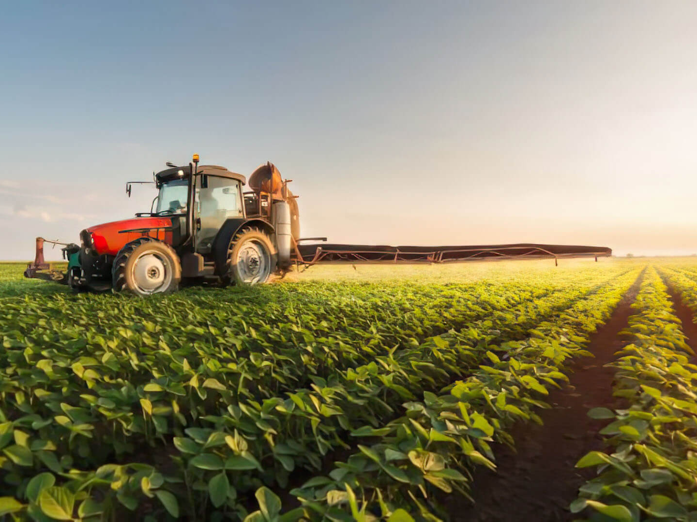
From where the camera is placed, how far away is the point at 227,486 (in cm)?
175

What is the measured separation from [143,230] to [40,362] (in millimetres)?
6217

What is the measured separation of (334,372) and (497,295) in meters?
6.37

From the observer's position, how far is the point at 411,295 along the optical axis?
8.55 metres

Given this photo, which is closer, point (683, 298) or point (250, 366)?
point (250, 366)

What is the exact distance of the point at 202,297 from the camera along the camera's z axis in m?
7.03

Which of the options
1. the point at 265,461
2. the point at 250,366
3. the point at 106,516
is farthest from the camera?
the point at 250,366

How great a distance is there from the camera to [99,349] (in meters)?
3.67

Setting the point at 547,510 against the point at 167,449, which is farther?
the point at 167,449

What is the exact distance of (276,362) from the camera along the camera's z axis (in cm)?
377

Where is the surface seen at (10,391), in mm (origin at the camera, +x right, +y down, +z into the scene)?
(-2252, 872, 2738)

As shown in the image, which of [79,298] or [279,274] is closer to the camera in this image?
[79,298]

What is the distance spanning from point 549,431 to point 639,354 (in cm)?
186

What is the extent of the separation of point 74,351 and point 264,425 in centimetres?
234

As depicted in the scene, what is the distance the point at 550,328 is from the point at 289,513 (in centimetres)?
498

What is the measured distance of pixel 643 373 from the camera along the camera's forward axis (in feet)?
12.5

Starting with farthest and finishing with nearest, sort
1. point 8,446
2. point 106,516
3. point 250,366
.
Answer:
point 250,366
point 8,446
point 106,516

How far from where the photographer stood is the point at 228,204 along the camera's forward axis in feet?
30.9

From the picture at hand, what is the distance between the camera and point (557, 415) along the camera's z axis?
349cm

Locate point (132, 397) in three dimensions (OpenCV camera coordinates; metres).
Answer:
(-1.35, 0.85, 2.62)

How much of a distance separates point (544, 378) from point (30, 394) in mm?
3944

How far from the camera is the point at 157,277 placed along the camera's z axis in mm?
8079

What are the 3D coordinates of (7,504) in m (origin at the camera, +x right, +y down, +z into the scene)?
(-1.20, 0.86, 1.44)
